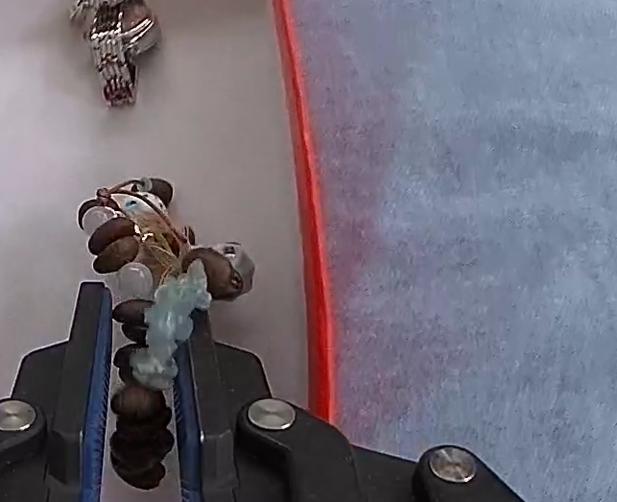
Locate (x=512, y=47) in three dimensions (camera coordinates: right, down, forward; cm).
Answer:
(6.7, -5.9, 17.0)

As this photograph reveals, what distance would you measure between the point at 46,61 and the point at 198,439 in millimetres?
147

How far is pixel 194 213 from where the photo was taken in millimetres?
151

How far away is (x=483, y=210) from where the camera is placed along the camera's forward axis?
0.148 meters

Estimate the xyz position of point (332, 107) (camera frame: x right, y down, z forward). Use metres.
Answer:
(0.007, -0.039, 0.160)

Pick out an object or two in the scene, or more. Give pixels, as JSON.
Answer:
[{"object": "beaded bracelet", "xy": [149, 291]}]

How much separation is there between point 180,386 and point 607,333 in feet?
0.348

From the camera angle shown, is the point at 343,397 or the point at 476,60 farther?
the point at 476,60

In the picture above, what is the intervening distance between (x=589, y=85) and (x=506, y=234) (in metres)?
0.062

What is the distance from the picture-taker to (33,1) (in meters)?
0.181

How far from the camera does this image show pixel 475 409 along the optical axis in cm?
12.8

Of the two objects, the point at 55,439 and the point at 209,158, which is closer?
the point at 55,439

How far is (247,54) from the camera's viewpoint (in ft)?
0.559

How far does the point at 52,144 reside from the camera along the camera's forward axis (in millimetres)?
159

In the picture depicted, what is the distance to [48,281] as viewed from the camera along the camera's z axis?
0.143 m

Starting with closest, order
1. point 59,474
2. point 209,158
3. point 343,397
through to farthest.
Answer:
point 59,474 < point 343,397 < point 209,158

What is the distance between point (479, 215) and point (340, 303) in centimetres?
4.3

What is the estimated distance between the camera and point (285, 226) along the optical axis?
0.148 m
